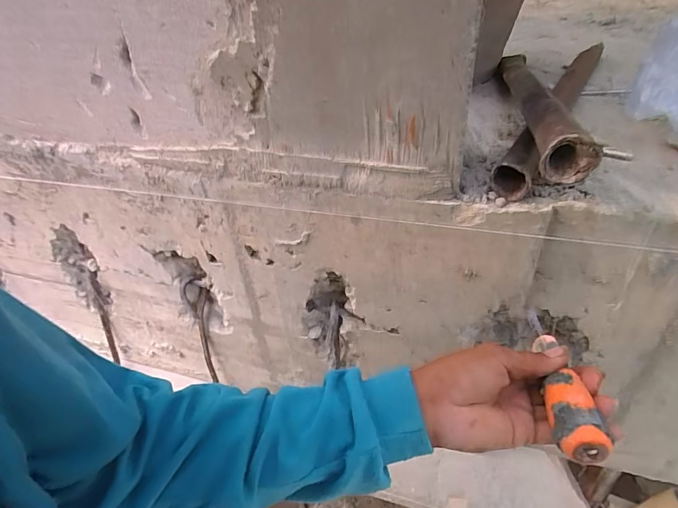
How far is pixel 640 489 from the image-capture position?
4.160 feet

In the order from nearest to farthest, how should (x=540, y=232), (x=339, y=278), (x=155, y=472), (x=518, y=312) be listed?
(x=155, y=472)
(x=540, y=232)
(x=518, y=312)
(x=339, y=278)

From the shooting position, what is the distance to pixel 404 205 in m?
0.364

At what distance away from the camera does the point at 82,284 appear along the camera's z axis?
2.064 ft

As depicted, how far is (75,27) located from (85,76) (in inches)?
1.78

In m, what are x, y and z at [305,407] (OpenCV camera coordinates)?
(-0.025, 0.114, 0.306)

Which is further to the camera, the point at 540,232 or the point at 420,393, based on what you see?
the point at 540,232

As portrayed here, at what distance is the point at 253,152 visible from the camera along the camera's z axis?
15.05 inches

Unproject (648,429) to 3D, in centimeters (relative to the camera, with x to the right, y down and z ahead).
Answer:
(34.3, 19.5, 45.7)

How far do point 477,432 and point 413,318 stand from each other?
16.5 cm

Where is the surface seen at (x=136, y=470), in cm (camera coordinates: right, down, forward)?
(-13.8, 14.7, 28.1)

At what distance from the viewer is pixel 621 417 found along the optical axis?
1.505 ft

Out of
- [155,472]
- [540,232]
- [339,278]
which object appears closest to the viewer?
[155,472]

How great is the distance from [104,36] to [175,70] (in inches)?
2.68

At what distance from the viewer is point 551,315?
0.406 metres

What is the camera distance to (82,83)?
1.318 feet

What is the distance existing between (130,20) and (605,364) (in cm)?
54.9

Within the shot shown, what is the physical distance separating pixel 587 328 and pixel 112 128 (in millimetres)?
521

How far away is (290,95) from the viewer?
1.108 ft

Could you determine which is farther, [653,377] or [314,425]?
[653,377]

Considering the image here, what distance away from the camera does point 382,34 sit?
0.936ft

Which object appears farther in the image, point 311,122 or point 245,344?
point 245,344

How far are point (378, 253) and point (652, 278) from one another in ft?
0.767
